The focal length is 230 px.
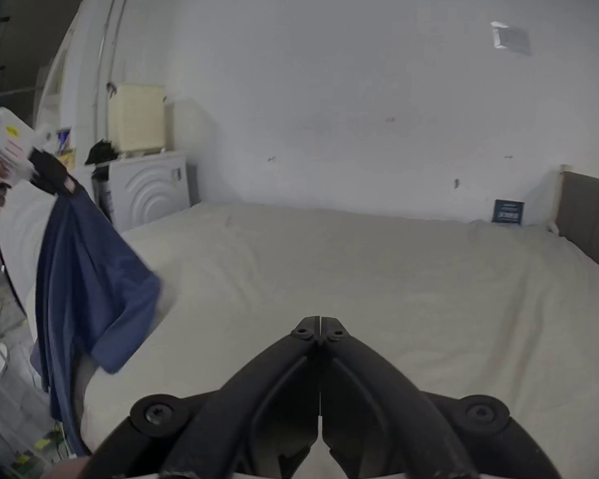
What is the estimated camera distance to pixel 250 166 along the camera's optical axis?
52.26 inches

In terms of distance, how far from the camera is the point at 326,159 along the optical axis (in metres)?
1.130

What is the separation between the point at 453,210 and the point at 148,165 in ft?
5.367

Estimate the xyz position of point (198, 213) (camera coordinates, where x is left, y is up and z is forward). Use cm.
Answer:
(52.1, 12.4, 112.3)

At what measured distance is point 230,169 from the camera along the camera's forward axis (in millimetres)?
1395

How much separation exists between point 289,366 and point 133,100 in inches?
67.60

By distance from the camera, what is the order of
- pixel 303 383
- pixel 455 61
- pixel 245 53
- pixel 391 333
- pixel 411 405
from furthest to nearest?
pixel 245 53 > pixel 455 61 > pixel 391 333 > pixel 303 383 > pixel 411 405

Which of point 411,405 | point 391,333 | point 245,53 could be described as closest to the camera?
point 411,405

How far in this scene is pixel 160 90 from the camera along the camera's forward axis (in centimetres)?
121.5

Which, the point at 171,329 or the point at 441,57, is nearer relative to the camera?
the point at 171,329

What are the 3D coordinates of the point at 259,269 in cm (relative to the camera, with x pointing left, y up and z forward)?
(10.6, -7.9, 60.4)

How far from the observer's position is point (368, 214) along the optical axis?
1140 millimetres

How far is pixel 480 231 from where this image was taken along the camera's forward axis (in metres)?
0.767

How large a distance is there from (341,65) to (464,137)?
0.696m

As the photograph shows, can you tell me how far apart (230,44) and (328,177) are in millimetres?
1092

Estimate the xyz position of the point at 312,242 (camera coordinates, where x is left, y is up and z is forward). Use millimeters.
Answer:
(-41, -12, 759)

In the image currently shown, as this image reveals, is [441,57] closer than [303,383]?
No

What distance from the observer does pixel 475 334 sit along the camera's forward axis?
1.059 feet

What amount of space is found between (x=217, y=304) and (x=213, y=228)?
50.0 centimetres

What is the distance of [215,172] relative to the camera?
4.776 ft

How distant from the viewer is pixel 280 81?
1065mm

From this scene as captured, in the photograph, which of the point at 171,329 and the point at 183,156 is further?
the point at 183,156

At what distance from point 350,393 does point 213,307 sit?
45.3 cm
